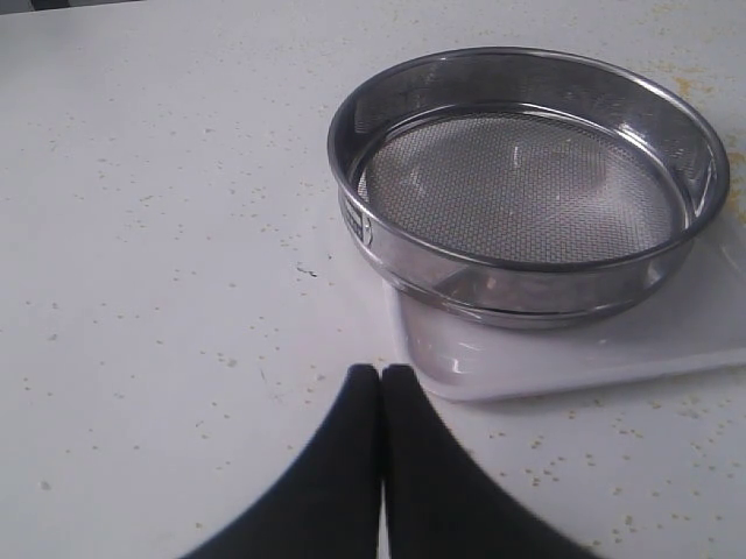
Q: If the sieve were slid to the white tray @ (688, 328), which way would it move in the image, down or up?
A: down
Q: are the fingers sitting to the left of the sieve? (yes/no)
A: yes
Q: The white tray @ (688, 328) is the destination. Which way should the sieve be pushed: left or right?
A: right
